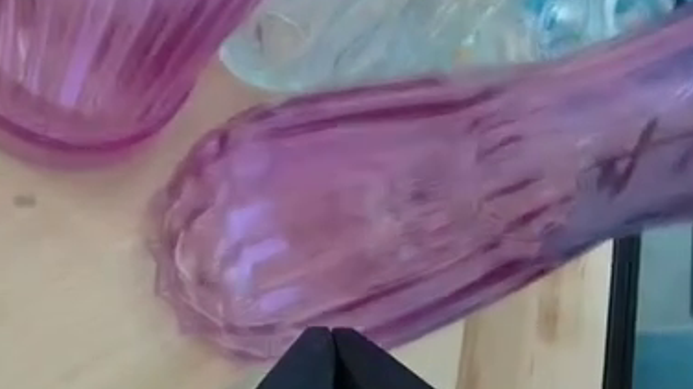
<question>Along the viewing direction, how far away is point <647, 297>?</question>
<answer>around 342 mm</answer>
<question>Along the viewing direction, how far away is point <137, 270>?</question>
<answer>around 152 mm</answer>
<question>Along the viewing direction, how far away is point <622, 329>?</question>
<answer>around 325 mm</answer>
